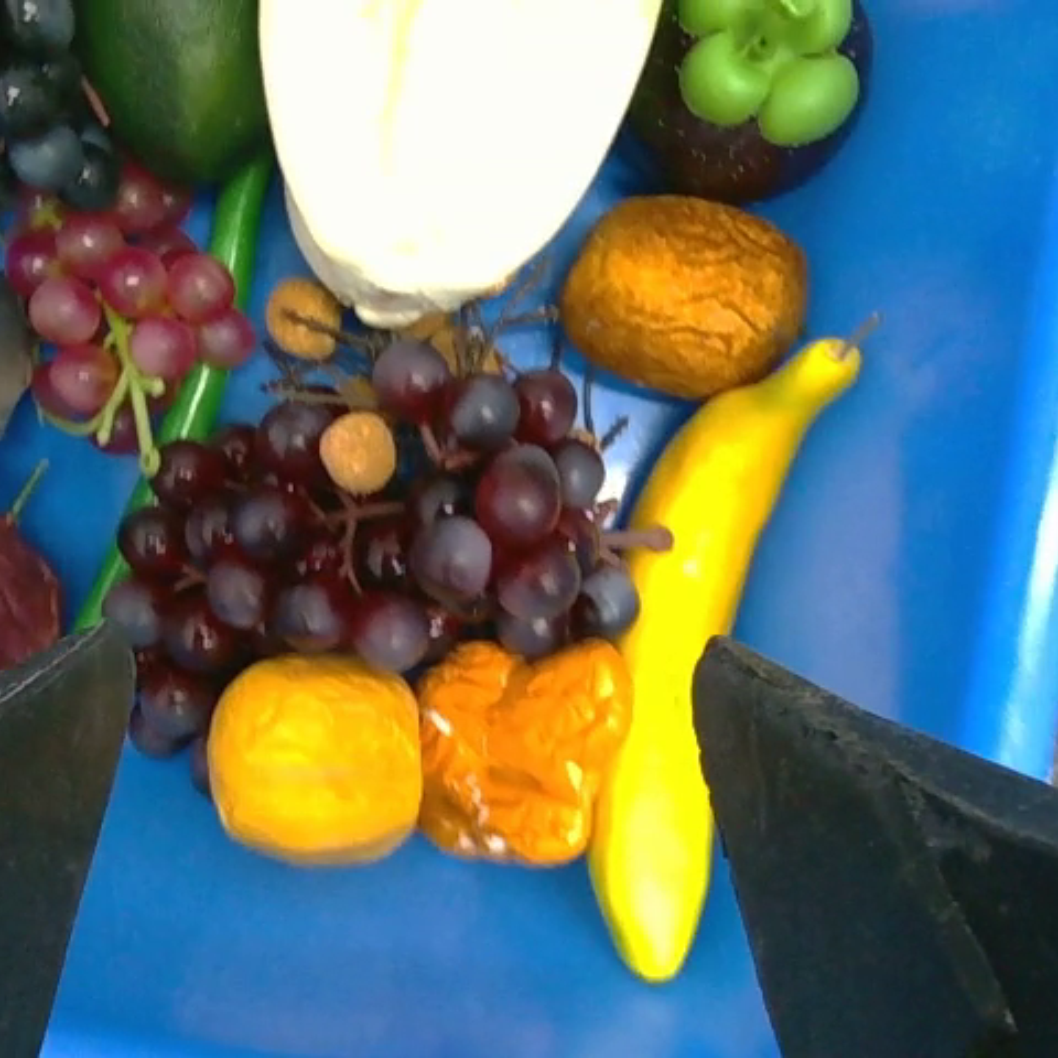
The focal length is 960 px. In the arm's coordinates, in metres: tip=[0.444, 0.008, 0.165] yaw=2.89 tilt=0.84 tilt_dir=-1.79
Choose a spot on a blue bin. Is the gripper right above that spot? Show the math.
Blue bin: pixel (957, 441)
Where the gripper would land: (426, 599)
Error right in the picture ~ 0.108 m
Error up in the picture ~ 0.037 m
Picture right, in the arm's axes = (cos(yaw), sin(yaw)) = (cos(2.89), sin(2.89)) = (-0.969, 0.249)
Picture up, in the arm's axes = (-sin(yaw), cos(yaw)) = (-0.249, -0.969)
Move = error right * picture right + error up * picture up = 0.108 * (-0.969, 0.249) + 0.037 * (-0.249, -0.969) = (-0.114, -0.009) m
New position = tip + move = (0.444, 0.008) + (-0.114, -0.009) = (0.330, -0.001) m
Distance to move = sqrt((-0.114)**2 + (-0.009)**2) = 0.114 m
Lined up (within 0.02 m)? 0.114 >= 0.02, so no
